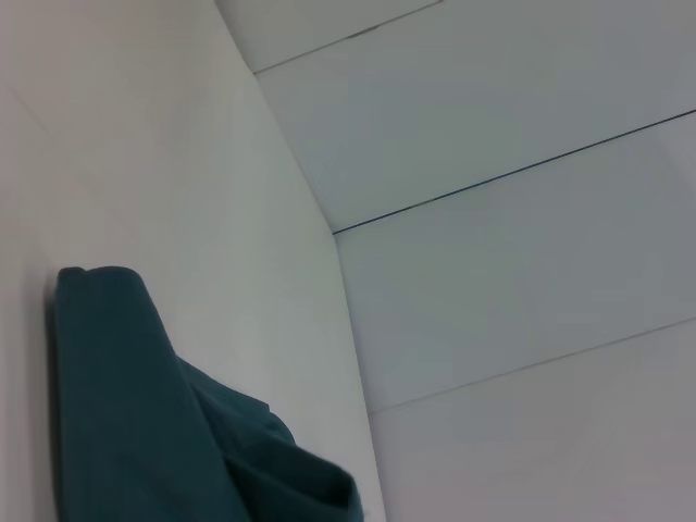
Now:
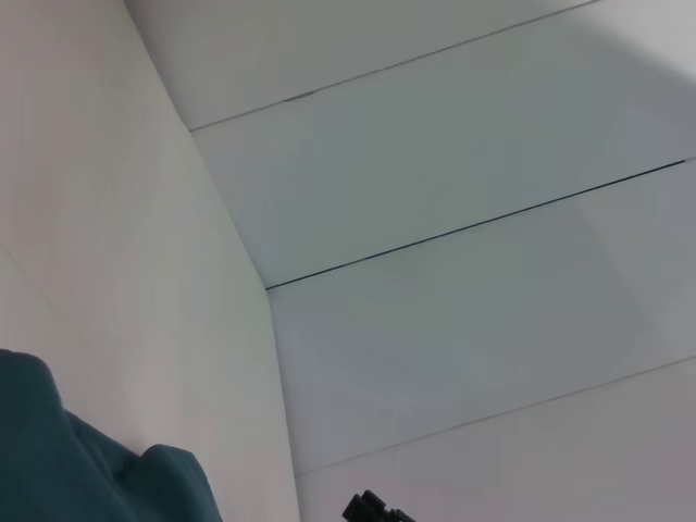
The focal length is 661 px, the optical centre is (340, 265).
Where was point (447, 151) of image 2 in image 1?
[517, 84]
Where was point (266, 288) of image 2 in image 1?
[334, 233]
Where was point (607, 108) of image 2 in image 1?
[689, 30]
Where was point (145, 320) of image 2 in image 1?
[225, 259]
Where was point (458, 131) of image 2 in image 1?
[529, 61]
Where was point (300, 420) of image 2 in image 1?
[371, 360]
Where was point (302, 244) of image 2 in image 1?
[368, 187]
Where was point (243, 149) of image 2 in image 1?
[307, 91]
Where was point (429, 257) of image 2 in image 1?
[497, 196]
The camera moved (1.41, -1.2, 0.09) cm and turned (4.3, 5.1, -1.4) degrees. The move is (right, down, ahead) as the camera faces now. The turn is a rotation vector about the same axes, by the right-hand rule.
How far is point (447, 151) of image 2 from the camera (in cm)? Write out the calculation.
Match in image 1: (517, 84)
Lens distortion: small
Without the rotation = (517, 84) rotated by (-4.3, -5.1, 1.4) degrees = (456, 143)
Parallax in x = 456 - 447 = 9 px, too small to triangulate
Depth by eye: about 111.2 cm
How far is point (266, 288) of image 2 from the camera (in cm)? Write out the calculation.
Match in image 1: (334, 233)
Lens distortion: small
Without the rotation = (334, 233) rotated by (-4.3, -5.1, 1.4) degrees = (275, 282)
Parallax in x = 275 - 266 = 9 px, too small to triangulate
Depth by eye: about 126.7 cm
